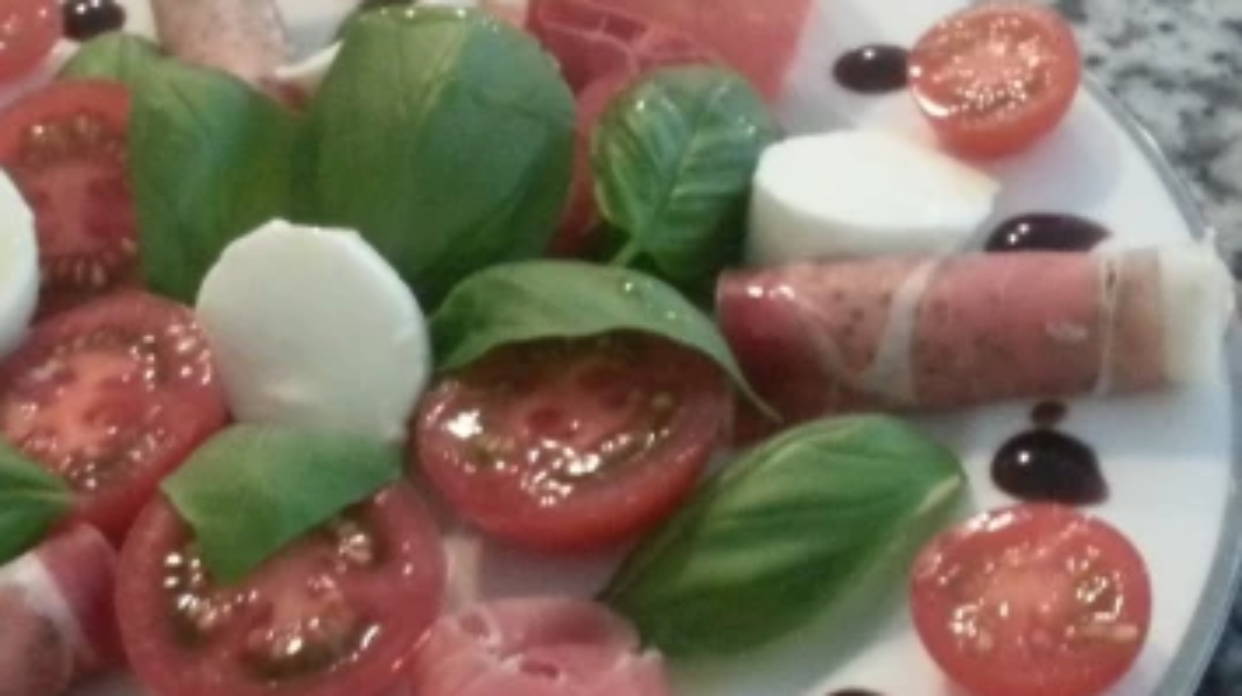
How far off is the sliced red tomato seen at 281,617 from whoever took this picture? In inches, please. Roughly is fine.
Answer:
That's 19 inches.
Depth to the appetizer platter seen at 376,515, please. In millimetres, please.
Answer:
The appetizer platter seen at 376,515 sits about 485 millimetres away.
